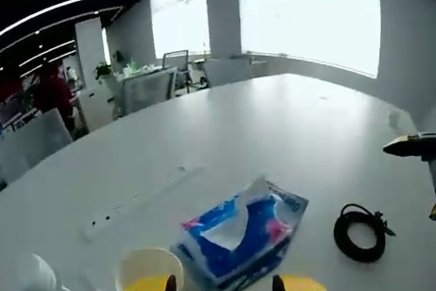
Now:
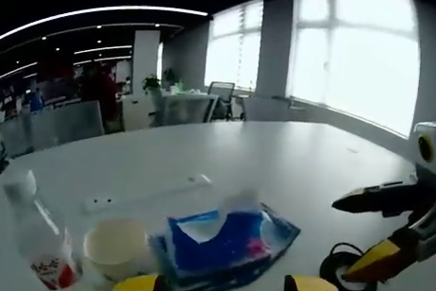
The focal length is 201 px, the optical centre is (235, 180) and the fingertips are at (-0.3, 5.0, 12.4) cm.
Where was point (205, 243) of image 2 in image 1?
[236, 247]
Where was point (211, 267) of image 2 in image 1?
[242, 264]
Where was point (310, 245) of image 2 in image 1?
[318, 212]
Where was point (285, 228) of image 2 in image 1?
[294, 202]
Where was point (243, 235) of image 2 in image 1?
[260, 223]
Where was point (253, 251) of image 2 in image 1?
[273, 236]
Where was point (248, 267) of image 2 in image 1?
[272, 253]
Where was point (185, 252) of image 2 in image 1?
[214, 258]
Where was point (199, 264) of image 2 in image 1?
[230, 264]
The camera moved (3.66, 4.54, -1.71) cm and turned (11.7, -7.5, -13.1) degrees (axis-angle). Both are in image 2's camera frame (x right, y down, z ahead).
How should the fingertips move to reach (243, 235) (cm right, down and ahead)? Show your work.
Match in image 1: (260, 223)
Lens distortion: small
Without the rotation = (260, 223) rotated by (-11.7, 7.5, 13.1) degrees = (273, 278)
Disparity in y = 278 - 235 = 43 px
Pixels from centre = 278 - 180 = 98 px
Depth = (focal length × move down - pixels from centre × move ahead) / disparity = (201 × 4.54 - 98 × (-1.71)) / 43 = (912.54 - (-167.58)) / 43 = 1080.12 / 43 = 25.1 cm
Right of the camera ≈ 1.0 cm
Down from the camera ≈ 7.1 cm
From the fingertips = (right, down, depth) - fingertips = (1.0, 7.1, 25.1) - (-0.3, 5.0, 12.4) = (1.3, 2.1, 12.7) cm
Between the fingers? no
